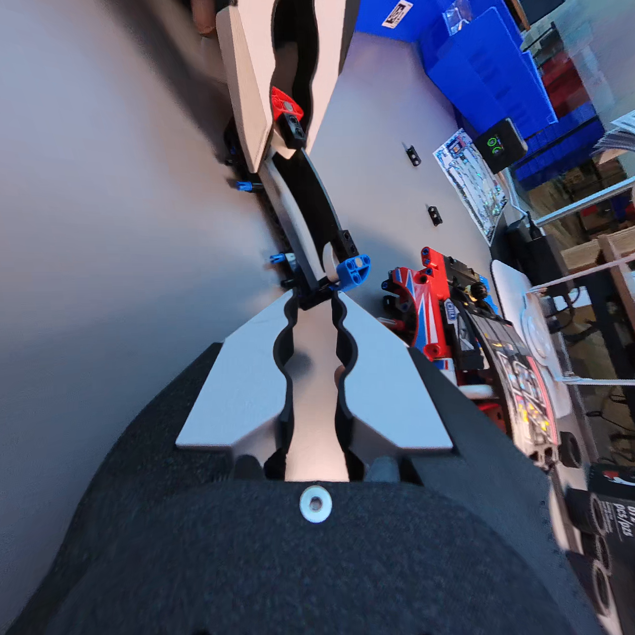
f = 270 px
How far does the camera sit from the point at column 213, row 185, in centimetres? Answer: 15.4 cm from the camera.
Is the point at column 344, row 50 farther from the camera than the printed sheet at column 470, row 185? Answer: nope
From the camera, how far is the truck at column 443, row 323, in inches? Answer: 6.9 in or so.
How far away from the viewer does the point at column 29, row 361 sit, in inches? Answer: 3.7 in.
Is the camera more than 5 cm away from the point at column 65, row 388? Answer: yep
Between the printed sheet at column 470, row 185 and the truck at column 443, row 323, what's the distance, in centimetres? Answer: roughly 36.0 cm
